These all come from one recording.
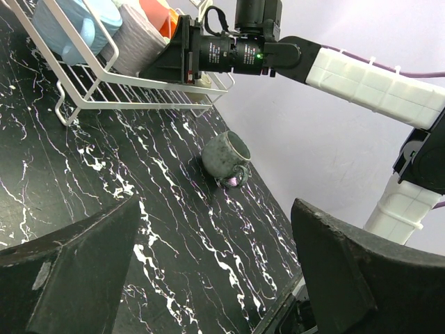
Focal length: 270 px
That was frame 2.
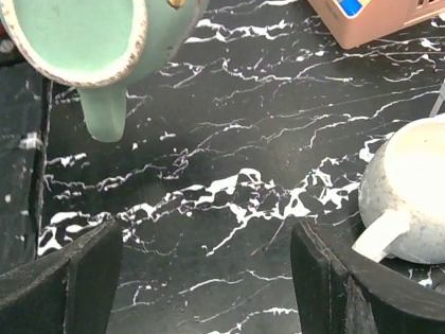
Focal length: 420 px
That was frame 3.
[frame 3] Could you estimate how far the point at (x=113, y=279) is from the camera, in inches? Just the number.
5.3
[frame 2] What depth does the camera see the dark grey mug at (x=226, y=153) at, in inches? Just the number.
21.8
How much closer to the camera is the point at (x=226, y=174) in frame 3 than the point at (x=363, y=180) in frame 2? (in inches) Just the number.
12.7
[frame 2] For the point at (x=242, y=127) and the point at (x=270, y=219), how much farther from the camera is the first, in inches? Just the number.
7.4
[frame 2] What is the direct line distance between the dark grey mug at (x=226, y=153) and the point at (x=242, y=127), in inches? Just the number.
13.9
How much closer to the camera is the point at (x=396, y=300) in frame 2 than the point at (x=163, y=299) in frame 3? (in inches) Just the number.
11.1
